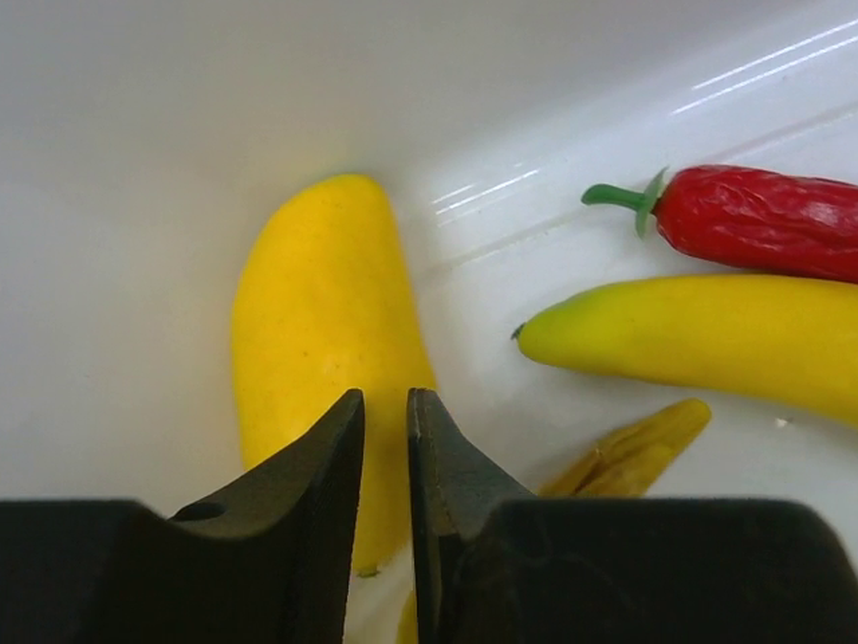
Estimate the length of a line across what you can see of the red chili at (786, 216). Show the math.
True span: about 2.3 cm
Edge pixels: (776, 271), (795, 177)
Span in the image = sqrt((795 - 776)^2 + (271 - 177)^2) = 96 px
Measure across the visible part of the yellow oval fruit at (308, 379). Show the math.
True span: about 5.7 cm
Edge pixels: (235, 389), (429, 364)
Span in the image = sqrt((429 - 235)^2 + (389 - 364)^2) = 196 px
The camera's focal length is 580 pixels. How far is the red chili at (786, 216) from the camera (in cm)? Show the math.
Depth = focal length * true span / span in the image = 580 * 2.3 / 96 = 13.9 cm
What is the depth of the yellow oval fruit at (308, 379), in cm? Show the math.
Depth = focal length * true span / span in the image = 580 * 5.7 / 196 = 16.9 cm
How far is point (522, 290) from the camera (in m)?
0.186
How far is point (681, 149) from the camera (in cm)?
17.3
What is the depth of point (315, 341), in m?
0.159
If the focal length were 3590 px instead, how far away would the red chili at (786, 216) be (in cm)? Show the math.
Depth = focal length * true span / span in the image = 3590 * 2.3 / 96 = 86.0 cm
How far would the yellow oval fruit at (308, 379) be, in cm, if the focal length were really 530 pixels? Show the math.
Depth = focal length * true span / span in the image = 530 * 5.7 / 196 = 15.4 cm
